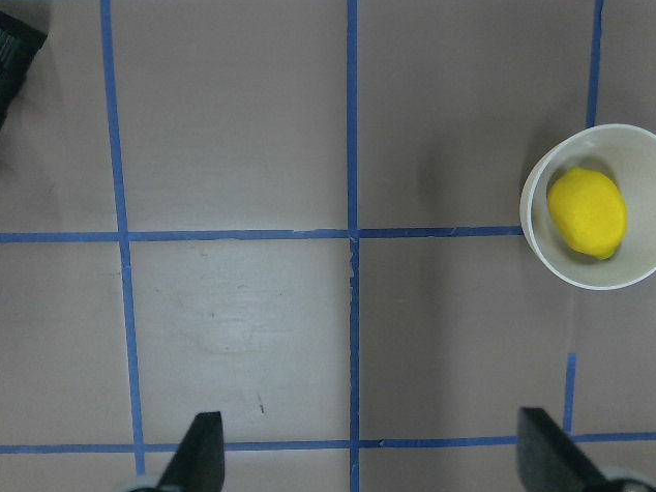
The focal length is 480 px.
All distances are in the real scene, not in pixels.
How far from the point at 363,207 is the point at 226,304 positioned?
0.586 feet

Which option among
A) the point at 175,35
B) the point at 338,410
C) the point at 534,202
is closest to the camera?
the point at 175,35

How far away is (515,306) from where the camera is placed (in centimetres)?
51.7

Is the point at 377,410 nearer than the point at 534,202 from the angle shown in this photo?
No

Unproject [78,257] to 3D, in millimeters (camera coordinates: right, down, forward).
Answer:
(-261, 12, 502)

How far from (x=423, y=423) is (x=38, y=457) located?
1.426ft

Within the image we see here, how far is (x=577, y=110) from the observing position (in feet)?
1.589

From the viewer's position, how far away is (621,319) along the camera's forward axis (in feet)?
1.711

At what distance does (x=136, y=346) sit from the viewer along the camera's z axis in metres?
0.519

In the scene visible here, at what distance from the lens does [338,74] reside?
0.474 metres

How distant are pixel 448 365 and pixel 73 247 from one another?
0.419m

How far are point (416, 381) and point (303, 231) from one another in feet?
0.682

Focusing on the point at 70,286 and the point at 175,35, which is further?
the point at 70,286

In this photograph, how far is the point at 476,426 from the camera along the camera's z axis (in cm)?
53.9

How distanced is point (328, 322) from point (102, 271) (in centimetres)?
24.4

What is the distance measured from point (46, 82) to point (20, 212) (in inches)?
5.31

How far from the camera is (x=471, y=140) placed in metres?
0.487

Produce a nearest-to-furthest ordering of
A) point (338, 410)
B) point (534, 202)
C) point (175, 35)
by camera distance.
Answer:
point (175, 35)
point (534, 202)
point (338, 410)

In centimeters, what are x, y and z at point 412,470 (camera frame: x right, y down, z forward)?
(9.6, 25.7, 54.7)

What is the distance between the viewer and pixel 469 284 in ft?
1.679

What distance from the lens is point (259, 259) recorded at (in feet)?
1.656

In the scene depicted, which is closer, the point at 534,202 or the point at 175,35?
the point at 175,35

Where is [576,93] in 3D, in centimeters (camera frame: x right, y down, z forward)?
(25.2, -15.4, 48.1)
